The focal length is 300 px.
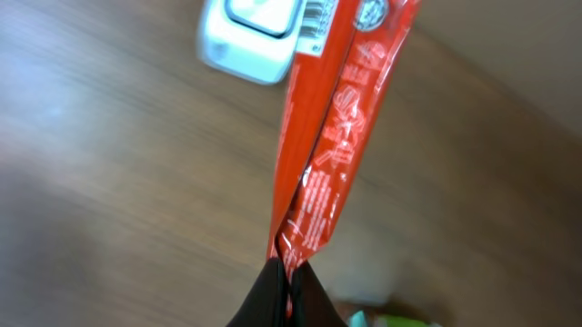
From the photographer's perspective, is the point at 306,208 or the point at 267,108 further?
the point at 267,108

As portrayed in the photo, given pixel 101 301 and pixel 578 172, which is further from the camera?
pixel 578 172

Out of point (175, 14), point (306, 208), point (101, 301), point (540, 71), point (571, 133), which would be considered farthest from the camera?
point (571, 133)

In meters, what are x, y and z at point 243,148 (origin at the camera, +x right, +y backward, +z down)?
(-0.052, -0.342, -0.016)

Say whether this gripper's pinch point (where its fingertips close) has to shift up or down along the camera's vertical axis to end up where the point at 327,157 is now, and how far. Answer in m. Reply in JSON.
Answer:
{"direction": "up", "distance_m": 0.036}

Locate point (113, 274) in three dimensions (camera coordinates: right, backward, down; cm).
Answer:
(-17.8, -29.8, 11.5)

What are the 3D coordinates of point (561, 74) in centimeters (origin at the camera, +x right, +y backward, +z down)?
(36.1, -38.7, -11.7)

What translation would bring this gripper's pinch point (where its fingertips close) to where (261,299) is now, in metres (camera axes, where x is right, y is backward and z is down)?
(-0.006, 0.030, -0.005)

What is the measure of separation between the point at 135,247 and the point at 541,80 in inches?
22.25

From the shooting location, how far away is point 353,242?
371 mm

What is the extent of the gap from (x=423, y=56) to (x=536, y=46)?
12.9cm

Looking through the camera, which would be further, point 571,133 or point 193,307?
point 571,133

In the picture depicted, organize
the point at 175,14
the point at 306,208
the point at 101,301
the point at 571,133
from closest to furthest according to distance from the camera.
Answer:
the point at 306,208 < the point at 101,301 < the point at 175,14 < the point at 571,133

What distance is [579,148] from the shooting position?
49.2 centimetres

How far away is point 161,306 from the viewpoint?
30.8 centimetres

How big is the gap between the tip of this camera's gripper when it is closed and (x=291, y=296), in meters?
0.017

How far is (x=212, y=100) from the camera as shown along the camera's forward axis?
0.337 m

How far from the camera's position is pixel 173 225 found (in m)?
0.316

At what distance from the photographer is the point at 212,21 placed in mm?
282

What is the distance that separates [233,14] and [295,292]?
0.276 meters

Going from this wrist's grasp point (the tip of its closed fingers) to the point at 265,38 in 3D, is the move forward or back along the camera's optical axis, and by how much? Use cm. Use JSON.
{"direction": "forward", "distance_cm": 19.6}

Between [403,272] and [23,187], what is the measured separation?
0.439 metres

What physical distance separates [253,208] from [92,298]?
183 millimetres

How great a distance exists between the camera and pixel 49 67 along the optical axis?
0.970 feet

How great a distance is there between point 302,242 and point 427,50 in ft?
1.413

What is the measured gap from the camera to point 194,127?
0.329 meters

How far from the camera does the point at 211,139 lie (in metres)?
0.334
